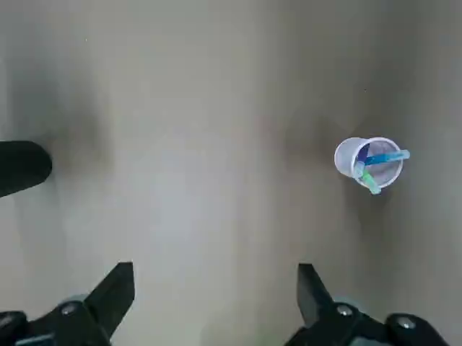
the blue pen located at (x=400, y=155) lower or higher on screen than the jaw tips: higher
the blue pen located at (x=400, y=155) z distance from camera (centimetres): 48.0
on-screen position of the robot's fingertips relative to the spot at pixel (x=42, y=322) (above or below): above
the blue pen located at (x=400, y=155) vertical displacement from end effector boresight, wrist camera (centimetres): up 4.6
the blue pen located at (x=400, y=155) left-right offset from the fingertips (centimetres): right 29.2
